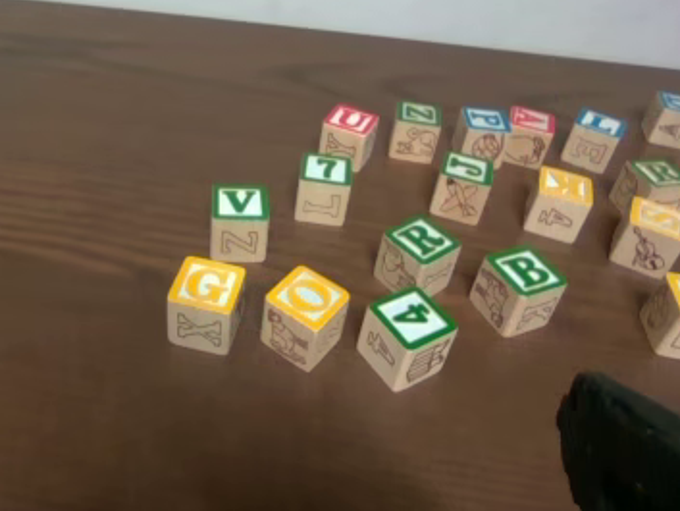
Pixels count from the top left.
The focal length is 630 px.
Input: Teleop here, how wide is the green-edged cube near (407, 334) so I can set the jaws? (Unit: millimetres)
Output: I'd say 42 mm.
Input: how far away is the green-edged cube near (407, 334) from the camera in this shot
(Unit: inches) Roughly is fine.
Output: About 11 in from the camera.
